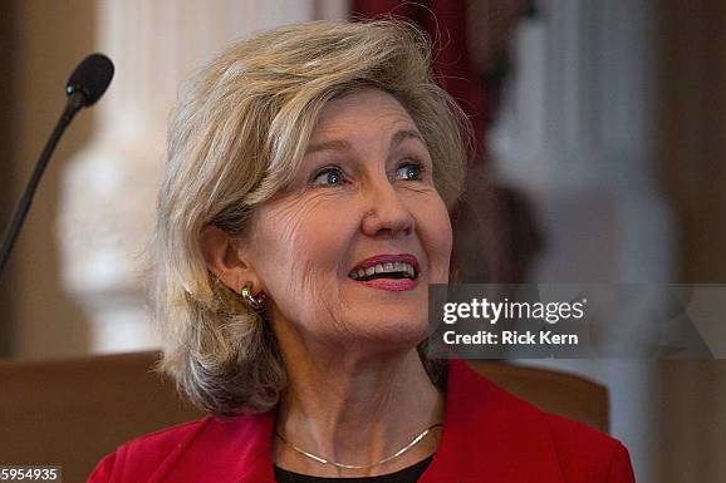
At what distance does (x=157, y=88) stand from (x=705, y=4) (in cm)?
118

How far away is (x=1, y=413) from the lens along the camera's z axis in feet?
12.7

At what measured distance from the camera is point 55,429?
3.81 m

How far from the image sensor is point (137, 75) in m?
4.38

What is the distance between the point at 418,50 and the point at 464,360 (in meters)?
0.56

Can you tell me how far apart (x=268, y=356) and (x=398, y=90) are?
0.43 m

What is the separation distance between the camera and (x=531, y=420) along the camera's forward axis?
302cm

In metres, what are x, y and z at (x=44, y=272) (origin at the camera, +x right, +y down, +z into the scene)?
(-0.65, 0.06, 4.60)

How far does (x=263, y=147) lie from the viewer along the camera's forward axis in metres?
2.90

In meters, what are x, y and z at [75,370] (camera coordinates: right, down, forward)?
(-0.50, 0.22, 3.88)

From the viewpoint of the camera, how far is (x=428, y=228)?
2849 mm

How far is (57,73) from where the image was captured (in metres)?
4.51

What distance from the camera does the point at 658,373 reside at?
3477mm

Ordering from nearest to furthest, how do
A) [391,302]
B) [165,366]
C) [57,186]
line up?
[391,302] < [165,366] < [57,186]

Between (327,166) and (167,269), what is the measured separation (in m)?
0.43

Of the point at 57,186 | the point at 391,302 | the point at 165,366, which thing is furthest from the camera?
the point at 57,186

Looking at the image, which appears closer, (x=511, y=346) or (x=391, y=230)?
(x=391, y=230)

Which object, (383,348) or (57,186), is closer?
(383,348)

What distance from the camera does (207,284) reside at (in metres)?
3.12

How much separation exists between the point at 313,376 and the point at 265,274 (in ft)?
0.52

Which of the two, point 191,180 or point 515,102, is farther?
point 515,102

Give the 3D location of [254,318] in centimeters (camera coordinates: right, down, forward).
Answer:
(-15, 11, 313)

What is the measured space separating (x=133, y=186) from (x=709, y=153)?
4.09 ft
